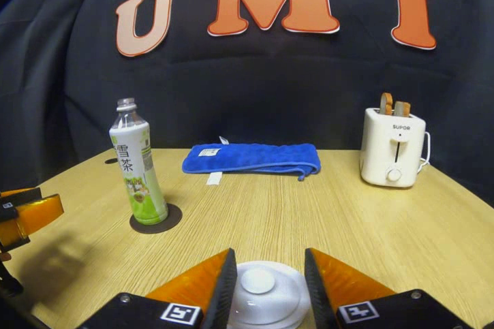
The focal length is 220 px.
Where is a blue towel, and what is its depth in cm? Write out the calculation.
Pixel: (251, 159)
Opposite edges: (181, 162), (318, 156)
Span in the image = √((318 − 181)² + (162 − 156)²) = 137 px
Physical span ≈ 38.4 cm
Depth = focal length × physical span ÷ span in the image = 220 × 38.4 ÷ 137 = 61.7 cm
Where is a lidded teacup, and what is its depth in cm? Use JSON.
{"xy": [265, 300], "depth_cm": 12.2}
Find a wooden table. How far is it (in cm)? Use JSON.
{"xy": [415, 246], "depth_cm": 24.1}
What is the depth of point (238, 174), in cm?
54.4
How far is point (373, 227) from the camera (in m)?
0.306
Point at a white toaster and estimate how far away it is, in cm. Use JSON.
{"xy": [392, 147], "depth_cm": 40.3}
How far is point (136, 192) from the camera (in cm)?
28.6
